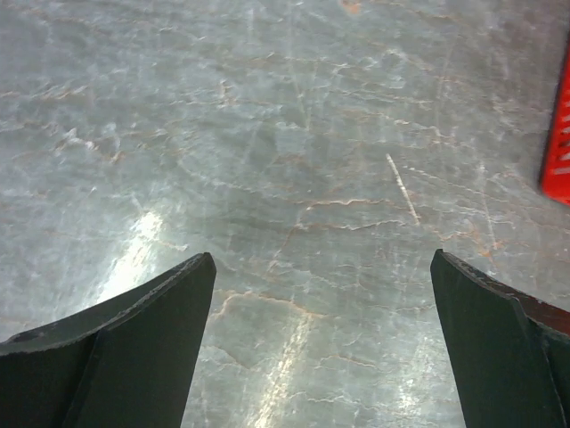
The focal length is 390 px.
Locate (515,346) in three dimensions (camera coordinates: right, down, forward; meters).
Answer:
(0.051, 0.029, 0.080)

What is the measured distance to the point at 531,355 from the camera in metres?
0.073

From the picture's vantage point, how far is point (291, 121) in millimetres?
318

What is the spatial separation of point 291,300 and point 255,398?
7.9 cm

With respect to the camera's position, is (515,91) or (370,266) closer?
(370,266)

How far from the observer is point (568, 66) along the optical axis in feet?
1.200

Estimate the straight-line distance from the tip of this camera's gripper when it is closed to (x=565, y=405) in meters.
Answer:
0.094

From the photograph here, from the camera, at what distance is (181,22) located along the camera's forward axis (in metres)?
0.305

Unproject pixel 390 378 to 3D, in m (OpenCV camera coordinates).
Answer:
(0.091, 0.142, 0.323)

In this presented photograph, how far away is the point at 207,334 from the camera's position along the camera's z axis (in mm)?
295

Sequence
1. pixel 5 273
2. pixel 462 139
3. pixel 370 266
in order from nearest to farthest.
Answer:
1. pixel 5 273
2. pixel 370 266
3. pixel 462 139

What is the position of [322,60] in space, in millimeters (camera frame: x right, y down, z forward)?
(33, -131, 326)

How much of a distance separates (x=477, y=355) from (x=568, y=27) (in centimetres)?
45.6

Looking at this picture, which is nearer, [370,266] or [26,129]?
[26,129]

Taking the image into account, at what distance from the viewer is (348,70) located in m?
0.331

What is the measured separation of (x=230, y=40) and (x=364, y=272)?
0.717ft

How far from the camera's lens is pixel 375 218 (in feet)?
1.077

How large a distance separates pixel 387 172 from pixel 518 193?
0.146 metres

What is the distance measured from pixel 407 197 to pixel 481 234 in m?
0.086

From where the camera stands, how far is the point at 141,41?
0.298m

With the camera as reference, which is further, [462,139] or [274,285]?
[462,139]

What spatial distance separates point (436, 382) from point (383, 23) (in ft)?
1.076

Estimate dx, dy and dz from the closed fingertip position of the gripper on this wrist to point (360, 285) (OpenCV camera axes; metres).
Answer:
(0.049, 0.042, 0.173)

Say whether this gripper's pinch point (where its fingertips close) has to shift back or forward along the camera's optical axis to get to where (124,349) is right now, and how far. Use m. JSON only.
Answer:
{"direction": "back", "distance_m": 0.061}

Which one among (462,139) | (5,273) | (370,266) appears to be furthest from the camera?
(462,139)

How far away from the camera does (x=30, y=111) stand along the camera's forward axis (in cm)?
28.1

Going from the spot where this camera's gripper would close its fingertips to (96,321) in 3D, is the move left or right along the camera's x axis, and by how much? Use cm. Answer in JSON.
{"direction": "left", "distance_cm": 5.6}
